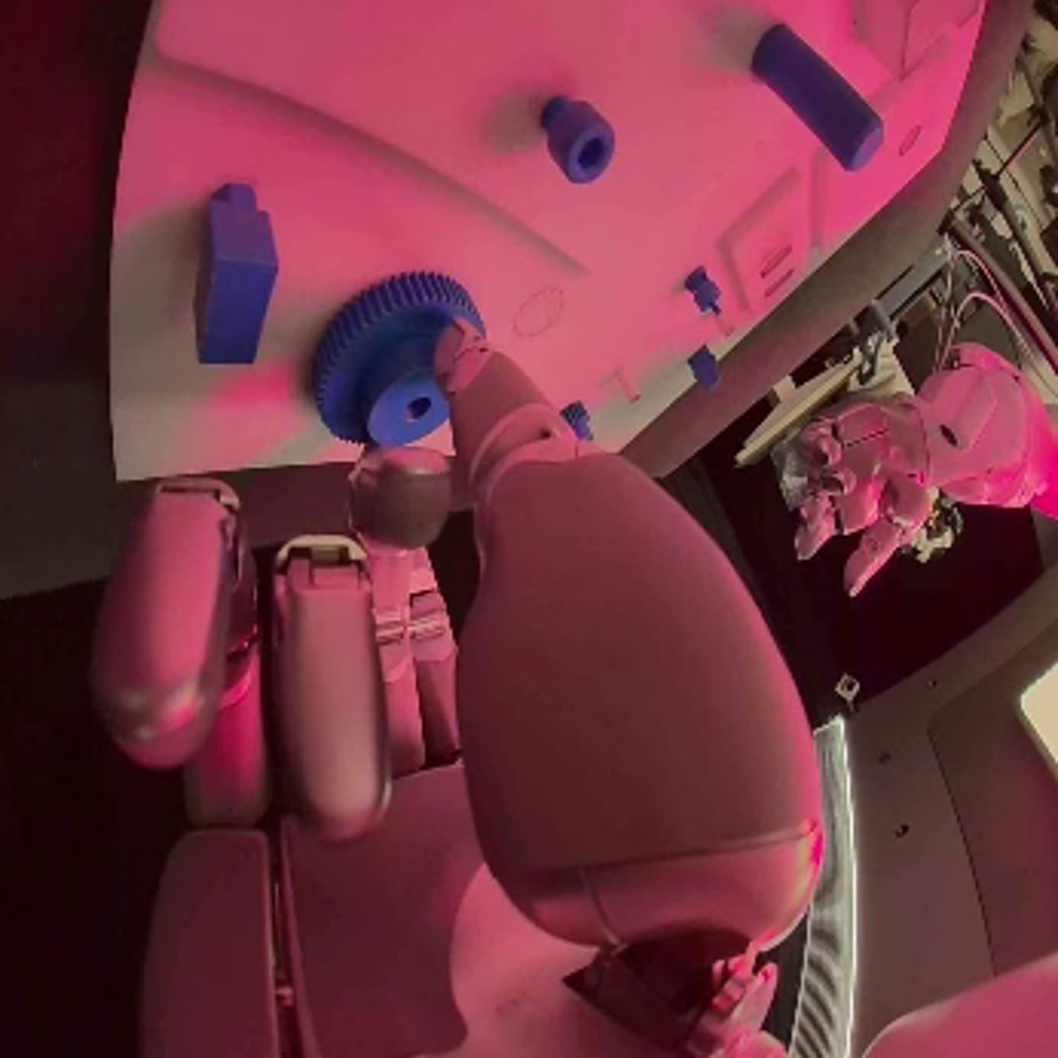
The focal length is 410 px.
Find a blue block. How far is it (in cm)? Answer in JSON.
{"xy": [236, 270], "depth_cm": 5.7}
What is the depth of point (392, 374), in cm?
11.5
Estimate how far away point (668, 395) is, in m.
0.33
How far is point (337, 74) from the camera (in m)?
0.05
